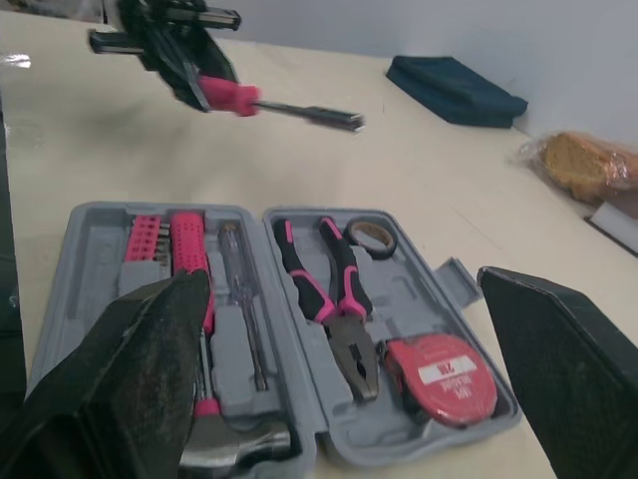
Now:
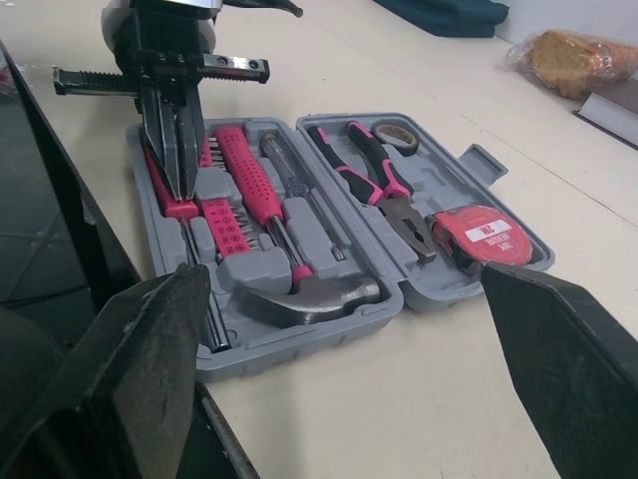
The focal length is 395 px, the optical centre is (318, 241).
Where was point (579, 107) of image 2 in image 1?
[592, 212]
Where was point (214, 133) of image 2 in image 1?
[169, 218]
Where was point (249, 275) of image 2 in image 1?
hidden
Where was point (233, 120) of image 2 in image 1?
[194, 206]
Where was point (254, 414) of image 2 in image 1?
out of view
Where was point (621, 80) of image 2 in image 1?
[636, 190]
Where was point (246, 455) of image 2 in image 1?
out of view
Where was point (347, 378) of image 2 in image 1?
out of view
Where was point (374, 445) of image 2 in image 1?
out of view
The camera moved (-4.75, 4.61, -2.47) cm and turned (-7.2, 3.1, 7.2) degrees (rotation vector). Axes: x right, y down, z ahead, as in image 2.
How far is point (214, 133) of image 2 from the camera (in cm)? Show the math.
In image 1: (169, 218)
Lens distortion: small
Corrected for the turn = (169, 218) rotated by (7.2, -3.1, -7.2) degrees = (137, 188)
Shift in x = 137 - 214 = -77 px
Pixels from centre = 137 - 318 = -181 px
Depth = (focal length * move right - pixels from centre * move ahead) / shift = (395 * (-4.75) - (-181) * (-2.47)) / (-77) = (-1876.25 - 447.07) / (-77) = -2323.32 / (-77) = 30.2 cm
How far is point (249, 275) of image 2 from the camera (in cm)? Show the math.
In image 1: hidden, so can't triangulate
Depth by eye ≈ 21.4 cm
